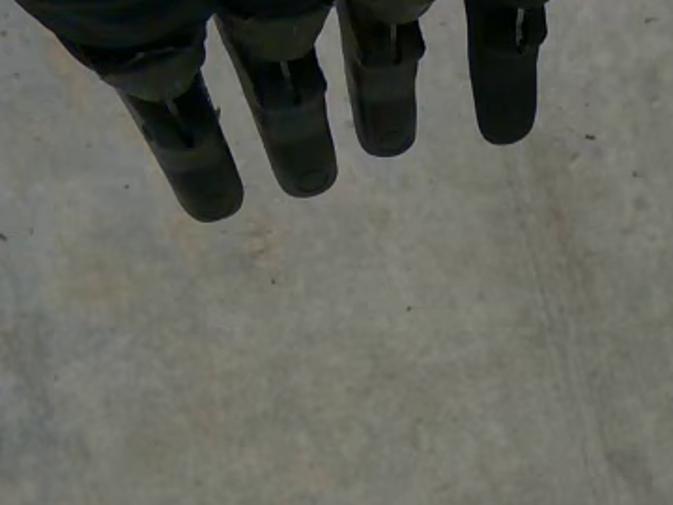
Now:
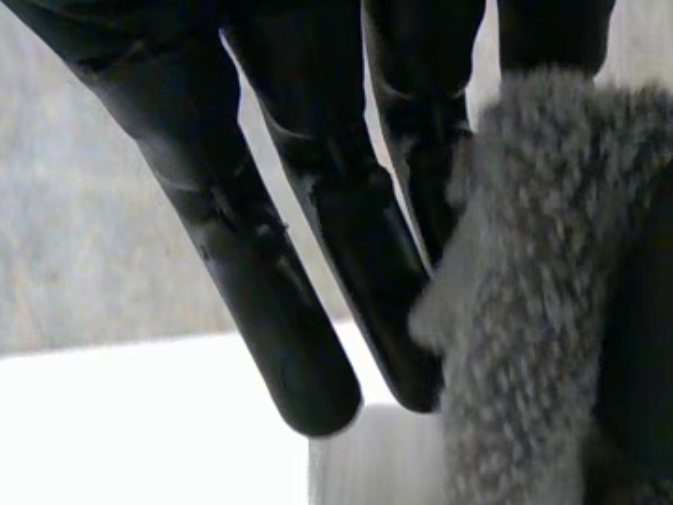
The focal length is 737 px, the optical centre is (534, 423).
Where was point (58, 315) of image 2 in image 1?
out of view
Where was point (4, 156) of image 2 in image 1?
out of view
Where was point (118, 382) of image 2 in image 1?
out of view
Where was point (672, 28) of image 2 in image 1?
[618, 358]
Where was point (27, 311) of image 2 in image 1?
out of view
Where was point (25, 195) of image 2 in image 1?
out of view
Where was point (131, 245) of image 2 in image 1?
out of view
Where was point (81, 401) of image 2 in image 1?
out of view
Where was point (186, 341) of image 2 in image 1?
out of view
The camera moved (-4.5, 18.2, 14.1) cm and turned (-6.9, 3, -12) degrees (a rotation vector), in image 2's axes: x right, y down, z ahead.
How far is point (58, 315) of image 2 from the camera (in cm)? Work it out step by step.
Match in image 1: out of view, so can't triangulate
Depth by eye ≈ 56.3 cm
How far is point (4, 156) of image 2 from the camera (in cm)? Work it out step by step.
Match in image 1: out of view, so can't triangulate
Depth by eye ≈ 52.4 cm
